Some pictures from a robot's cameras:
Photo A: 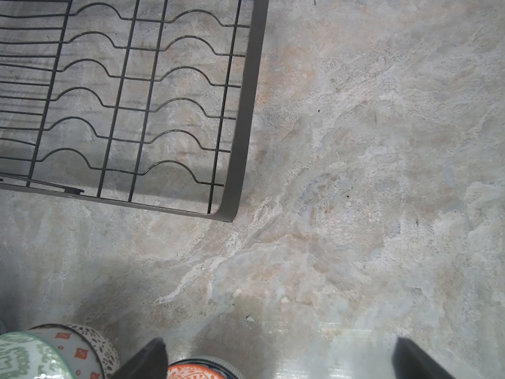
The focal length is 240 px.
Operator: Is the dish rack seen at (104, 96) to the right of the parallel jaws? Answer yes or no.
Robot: no
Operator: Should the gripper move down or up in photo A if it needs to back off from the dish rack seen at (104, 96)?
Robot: down
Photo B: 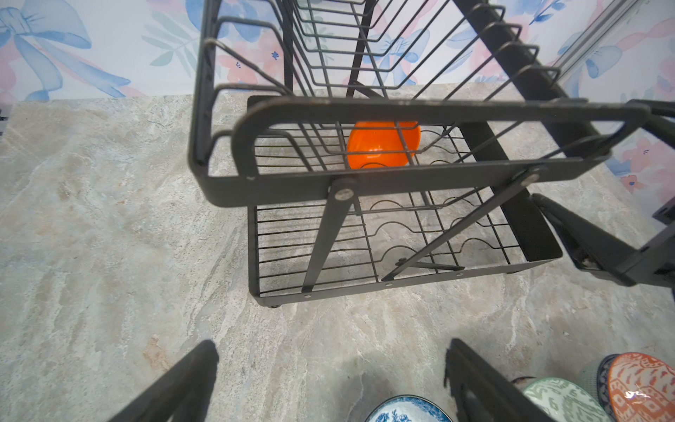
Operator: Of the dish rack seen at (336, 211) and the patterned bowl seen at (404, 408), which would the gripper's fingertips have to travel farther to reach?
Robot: the patterned bowl
